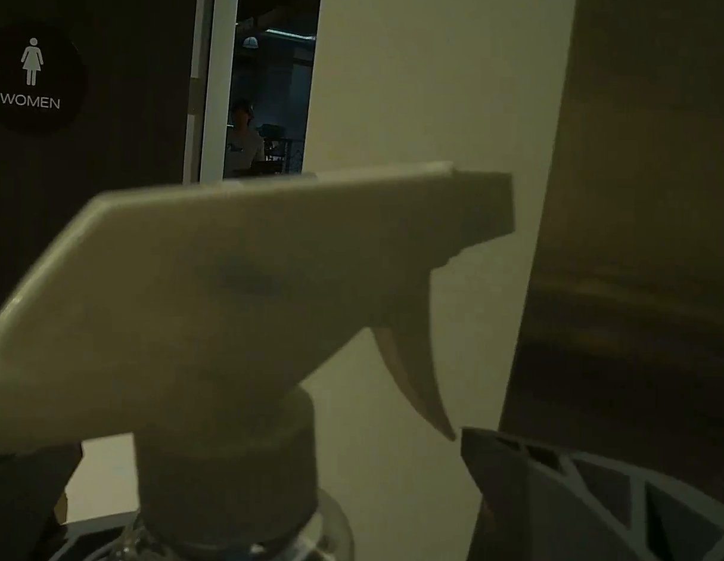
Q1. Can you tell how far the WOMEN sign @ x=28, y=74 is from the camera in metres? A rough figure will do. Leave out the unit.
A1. 1.42

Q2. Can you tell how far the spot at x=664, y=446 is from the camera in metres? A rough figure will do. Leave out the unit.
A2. 0.17

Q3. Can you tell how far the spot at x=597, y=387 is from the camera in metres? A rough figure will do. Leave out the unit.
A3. 0.19

